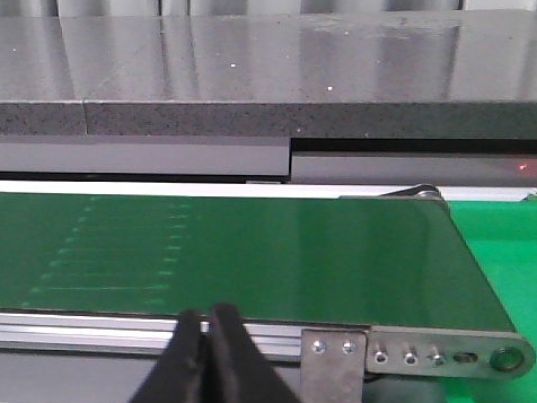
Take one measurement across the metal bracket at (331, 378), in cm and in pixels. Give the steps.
Physical size ≈ 3.3 cm
Opposite edges: (300, 377), (363, 381)
Size in pixels = √((363 − 300)² + (381 − 377)²) = 63 px
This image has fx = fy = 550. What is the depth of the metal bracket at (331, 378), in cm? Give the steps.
Depth = focal length × physical size / size in pixels = 550 × 3.3 / 63 = 28.8 cm
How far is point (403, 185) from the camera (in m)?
0.59
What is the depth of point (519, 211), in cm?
47.1
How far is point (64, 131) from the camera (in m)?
0.59
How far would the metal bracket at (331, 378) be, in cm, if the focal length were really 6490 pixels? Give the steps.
Depth = focal length × physical size / size in pixels = 6490 × 3.3 / 63 = 340.0 cm
